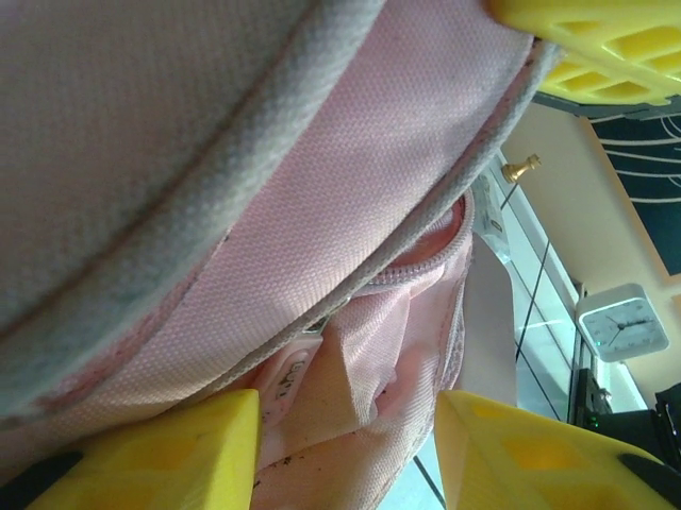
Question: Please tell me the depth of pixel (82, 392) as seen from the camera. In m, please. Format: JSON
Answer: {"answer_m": 0.062}

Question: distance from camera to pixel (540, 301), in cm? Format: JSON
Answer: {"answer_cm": 49.7}

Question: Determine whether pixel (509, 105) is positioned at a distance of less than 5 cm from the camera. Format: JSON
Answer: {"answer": false}

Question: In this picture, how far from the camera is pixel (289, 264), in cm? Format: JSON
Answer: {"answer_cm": 6.9}

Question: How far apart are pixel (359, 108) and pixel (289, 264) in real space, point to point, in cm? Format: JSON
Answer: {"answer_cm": 2.7}

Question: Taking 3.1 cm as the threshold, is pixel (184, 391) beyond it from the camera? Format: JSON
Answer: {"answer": true}

